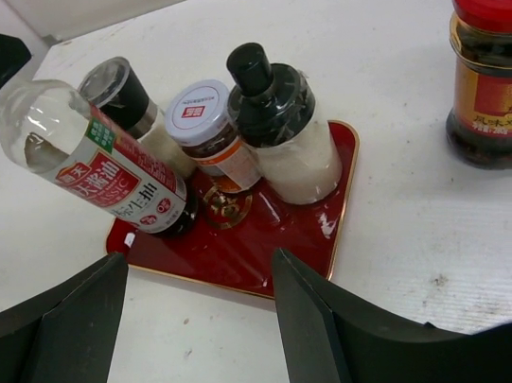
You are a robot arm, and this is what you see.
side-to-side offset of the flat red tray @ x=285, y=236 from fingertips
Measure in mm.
Right 70mm
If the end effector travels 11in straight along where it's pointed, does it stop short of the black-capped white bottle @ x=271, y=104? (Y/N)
N
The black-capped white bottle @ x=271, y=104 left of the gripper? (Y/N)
N
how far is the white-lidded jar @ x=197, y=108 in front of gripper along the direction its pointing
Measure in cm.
17.6cm
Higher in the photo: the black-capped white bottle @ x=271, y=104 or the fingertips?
The black-capped white bottle @ x=271, y=104
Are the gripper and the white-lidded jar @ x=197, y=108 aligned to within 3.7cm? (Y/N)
N
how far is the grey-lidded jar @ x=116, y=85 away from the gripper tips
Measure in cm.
21.2cm
